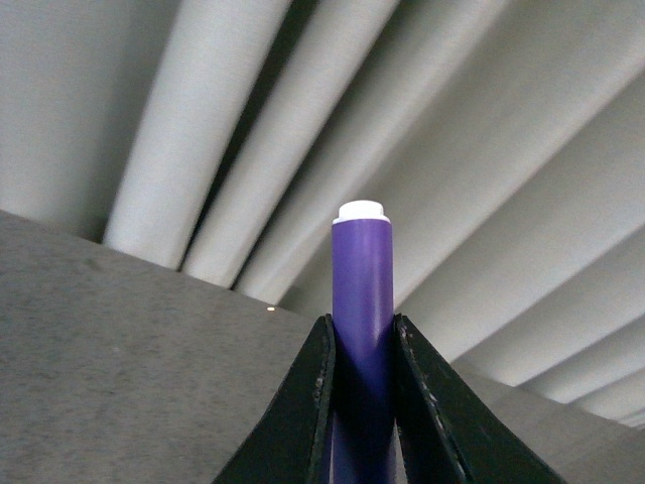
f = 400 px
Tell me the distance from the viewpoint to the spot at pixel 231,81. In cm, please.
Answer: 28.4 cm
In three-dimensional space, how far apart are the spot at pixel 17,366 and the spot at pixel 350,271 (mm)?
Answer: 289 mm
